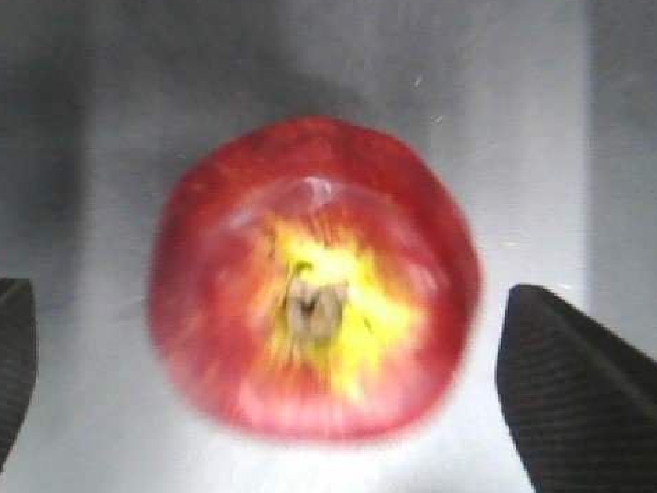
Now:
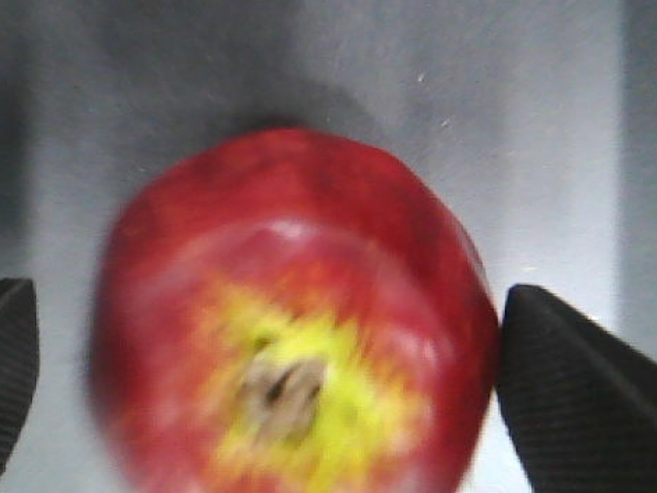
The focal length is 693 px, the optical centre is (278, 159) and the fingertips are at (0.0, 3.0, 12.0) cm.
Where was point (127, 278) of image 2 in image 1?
[193, 220]
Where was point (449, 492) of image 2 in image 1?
[443, 384]
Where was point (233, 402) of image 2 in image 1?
[277, 312]
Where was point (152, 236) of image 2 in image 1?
[212, 190]
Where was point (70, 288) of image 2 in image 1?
[120, 257]
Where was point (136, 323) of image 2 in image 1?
[201, 251]
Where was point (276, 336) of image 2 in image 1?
[311, 263]
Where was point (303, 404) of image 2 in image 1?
[332, 314]
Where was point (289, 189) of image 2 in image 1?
[323, 155]
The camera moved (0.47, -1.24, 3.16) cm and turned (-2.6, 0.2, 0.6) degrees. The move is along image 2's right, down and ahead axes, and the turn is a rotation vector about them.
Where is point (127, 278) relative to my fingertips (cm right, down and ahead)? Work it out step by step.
In image 1: (193, 220)
Lens distortion: small
With the camera's turn undone = (193, 220) rotated by (2.6, -0.2, -0.6) degrees = (191, 189)
Shift in y = 189 - 278 = -89 px
Pixels from centre = 189 - 159 = 30 px
Depth = (focal length * move down - pixels from centre * move ahead) / shift = (693 * (-1.24) - 30 * 3.16) / (-89) = (-859.32 - 94.8) / (-89) = -954.12 / (-89) = 10.7 cm
Right of the camera = (x - centre x) * depth / focal length = (127 - 278) * 10.7 / 693 = -2.3 cm
Down from the camera = (y - centre y) * depth / focal length = (278 - 159) * 10.7 / 693 = 1.8 cm
From the fingertips = (right, down, depth) - fingertips = (-2.3, 1.8, 10.7) - (0.0, 3.0, 12.0) = (-2.3, -1.2, -1.3) cm
If I closed now, would that point be between the fingertips? maybe
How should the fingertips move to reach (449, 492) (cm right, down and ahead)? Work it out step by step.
In image 1: (443, 384)
Lens distortion: small
With the camera's turn undone = (443, 384) rotated by (2.6, -0.2, -0.6) degrees = (440, 348)
Shift in y = 348 - 492 = -144 px
Pixels from centre = 348 - 159 = 189 px
Depth = (focal length * move down - pixels from centre * move ahead) / shift = (693 * (-1.24) - 189 * 3.16) / (-144) = (-859.32 - 597.24) / (-144) = -1456.56 / (-144) = 10.1 cm
Right of the camera = (x - centre x) * depth / focal length = (449 - 278) * 10.1 / 693 = 2.5 cm
Down from the camera = (y - centre y) * depth / focal length = (492 - 159) * 10.1 / 693 = 4.9 cm
From the fingertips = (right, down, depth) - fingertips = (2.5, 4.9, 10.1) - (0.0, 3.0, 12.0) = (2.5, 1.9, -1.9) cm
If I closed now, would that point be between the fingertips? maybe
